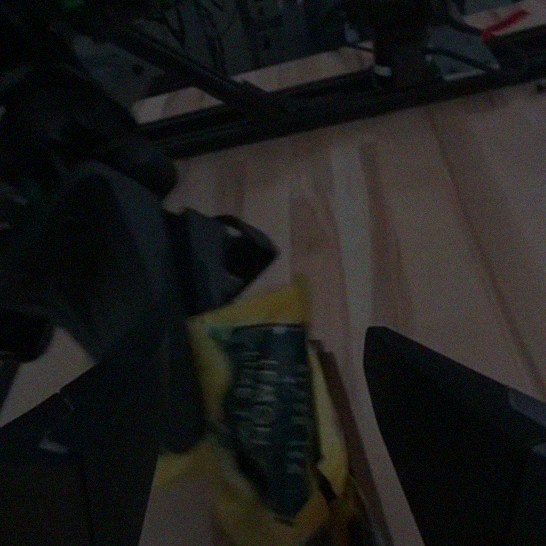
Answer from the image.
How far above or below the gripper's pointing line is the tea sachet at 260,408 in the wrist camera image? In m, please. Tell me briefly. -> Go 0.015m down.
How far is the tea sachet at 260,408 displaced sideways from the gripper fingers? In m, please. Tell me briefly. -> Close to 0.003m to the left.
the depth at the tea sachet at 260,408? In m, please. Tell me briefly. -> I'd estimate 0.116m.
